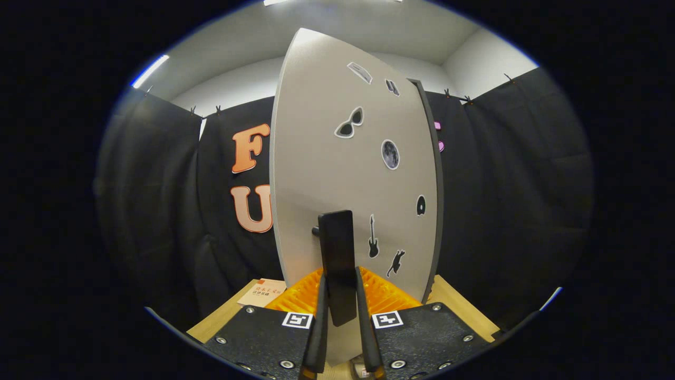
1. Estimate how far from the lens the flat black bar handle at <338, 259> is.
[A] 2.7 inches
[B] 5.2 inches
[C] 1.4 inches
B
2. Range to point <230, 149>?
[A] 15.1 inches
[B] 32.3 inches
B
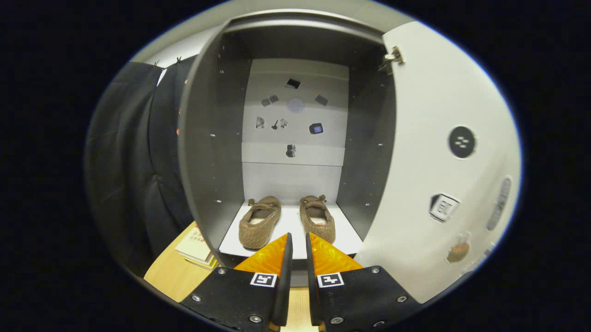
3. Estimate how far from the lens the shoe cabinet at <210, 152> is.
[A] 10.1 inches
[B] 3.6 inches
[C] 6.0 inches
A
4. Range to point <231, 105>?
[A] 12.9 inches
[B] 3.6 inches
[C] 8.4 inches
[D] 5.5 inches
A
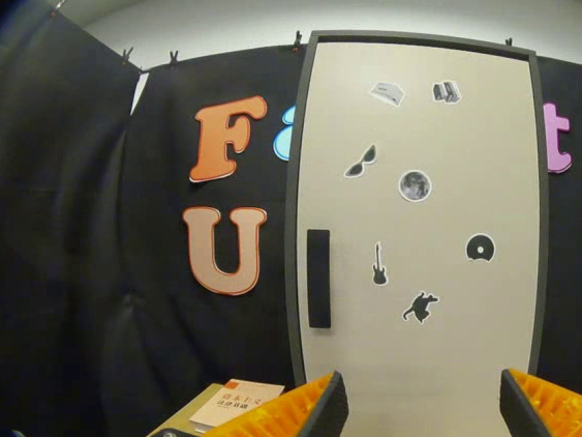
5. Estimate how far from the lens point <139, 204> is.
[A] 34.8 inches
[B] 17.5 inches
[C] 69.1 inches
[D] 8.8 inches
A
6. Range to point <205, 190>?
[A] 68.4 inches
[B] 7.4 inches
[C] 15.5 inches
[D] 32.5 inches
D
